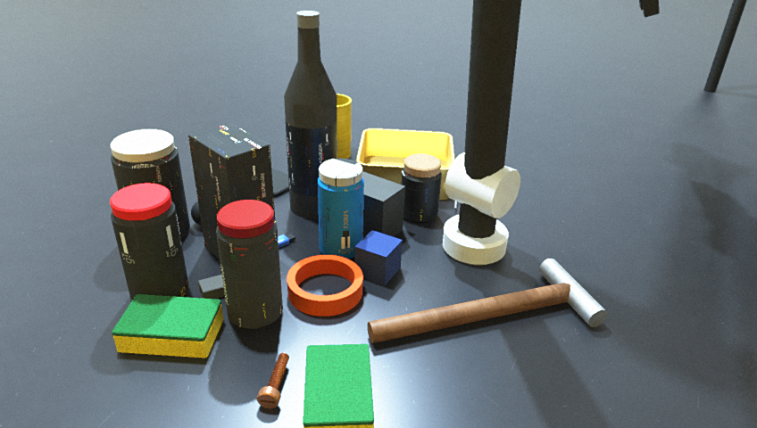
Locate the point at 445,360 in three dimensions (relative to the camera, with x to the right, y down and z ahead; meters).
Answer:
(0.076, 0.165, 0.649)

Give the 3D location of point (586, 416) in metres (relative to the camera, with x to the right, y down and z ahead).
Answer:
(0.211, 0.206, 0.588)

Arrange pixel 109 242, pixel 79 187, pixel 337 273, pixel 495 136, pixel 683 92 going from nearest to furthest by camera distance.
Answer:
pixel 495 136, pixel 337 273, pixel 109 242, pixel 79 187, pixel 683 92

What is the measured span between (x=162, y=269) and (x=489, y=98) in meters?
0.436

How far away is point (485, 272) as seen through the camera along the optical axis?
794 millimetres

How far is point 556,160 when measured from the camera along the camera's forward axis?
3.645 ft

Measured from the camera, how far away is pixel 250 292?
64.9cm

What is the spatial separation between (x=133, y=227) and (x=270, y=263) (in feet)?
0.513

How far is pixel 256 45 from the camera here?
1.734 meters

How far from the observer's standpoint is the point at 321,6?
7.345 ft

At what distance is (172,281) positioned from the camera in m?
0.697

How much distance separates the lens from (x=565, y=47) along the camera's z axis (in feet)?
5.991

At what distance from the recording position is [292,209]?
91.2 centimetres

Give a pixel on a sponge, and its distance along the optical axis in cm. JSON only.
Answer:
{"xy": [169, 325], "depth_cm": 63.9}

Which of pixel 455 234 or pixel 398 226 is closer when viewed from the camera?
pixel 455 234

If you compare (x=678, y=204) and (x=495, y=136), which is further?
(x=678, y=204)

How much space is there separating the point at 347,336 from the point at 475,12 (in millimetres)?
397

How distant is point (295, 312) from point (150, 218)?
203 millimetres
